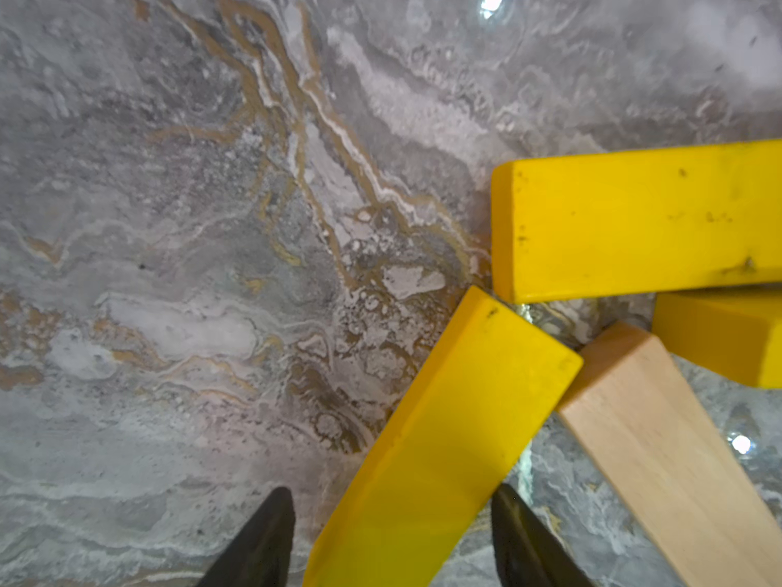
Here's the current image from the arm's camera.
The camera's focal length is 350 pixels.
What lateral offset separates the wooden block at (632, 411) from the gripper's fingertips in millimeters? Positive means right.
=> 59
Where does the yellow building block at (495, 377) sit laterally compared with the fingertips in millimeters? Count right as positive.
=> 24
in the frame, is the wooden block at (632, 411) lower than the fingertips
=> no
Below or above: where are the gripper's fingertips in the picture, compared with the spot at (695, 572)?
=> above
